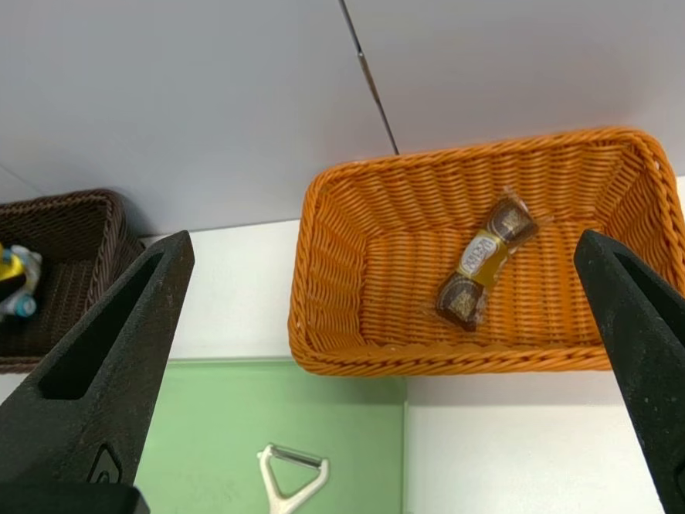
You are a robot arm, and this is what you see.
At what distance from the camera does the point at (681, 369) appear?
About 78 millimetres from the camera.
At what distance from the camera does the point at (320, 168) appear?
About 485 millimetres from the camera.
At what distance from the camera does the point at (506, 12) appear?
About 330 millimetres from the camera.
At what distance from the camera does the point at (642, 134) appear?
About 390 millimetres from the camera.
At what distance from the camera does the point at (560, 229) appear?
About 459 millimetres from the camera.
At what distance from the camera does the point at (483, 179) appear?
About 448 millimetres from the camera.
